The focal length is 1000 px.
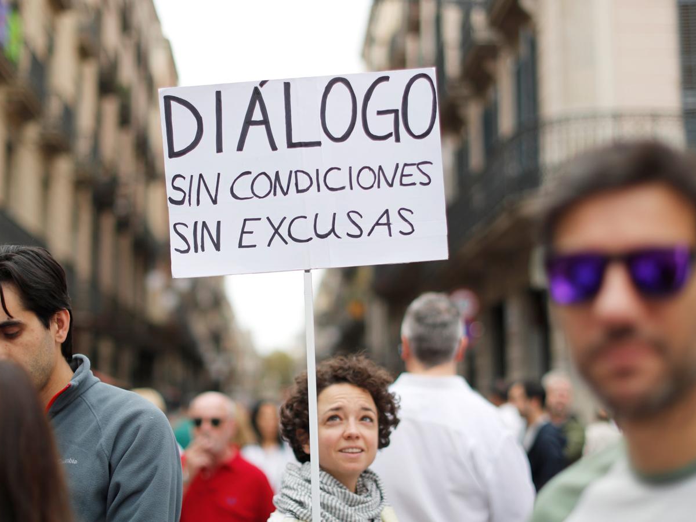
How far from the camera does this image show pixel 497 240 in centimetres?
1795

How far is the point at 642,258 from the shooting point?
4.94ft

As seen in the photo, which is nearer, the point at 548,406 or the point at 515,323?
the point at 548,406

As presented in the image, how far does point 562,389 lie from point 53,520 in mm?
6259

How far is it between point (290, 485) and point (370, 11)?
44618 millimetres

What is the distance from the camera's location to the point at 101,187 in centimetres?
2893

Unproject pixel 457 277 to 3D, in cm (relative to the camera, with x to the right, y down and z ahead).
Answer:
(254, 38, 2323)

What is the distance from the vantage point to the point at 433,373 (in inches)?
184

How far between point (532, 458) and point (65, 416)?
4666mm

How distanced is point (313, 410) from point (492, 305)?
1790 cm

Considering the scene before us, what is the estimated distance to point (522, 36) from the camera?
18.2 metres

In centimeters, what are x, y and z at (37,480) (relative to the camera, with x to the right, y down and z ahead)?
(-55, 39, 178)

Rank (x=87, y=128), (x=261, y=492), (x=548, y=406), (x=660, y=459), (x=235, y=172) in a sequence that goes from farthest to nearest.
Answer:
1. (x=87, y=128)
2. (x=548, y=406)
3. (x=261, y=492)
4. (x=235, y=172)
5. (x=660, y=459)

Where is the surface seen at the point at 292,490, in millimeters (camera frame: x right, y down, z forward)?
(-204, 837, 3654)

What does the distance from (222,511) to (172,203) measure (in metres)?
2.50

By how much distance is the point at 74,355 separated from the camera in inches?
136

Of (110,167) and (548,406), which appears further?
(110,167)

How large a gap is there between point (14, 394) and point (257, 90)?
237 cm

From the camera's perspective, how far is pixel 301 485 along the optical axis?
12.0 ft

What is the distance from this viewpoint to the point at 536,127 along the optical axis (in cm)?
1586

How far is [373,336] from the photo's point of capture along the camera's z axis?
145ft

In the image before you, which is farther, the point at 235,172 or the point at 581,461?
the point at 235,172

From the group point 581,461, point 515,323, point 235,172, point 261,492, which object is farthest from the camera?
point 515,323
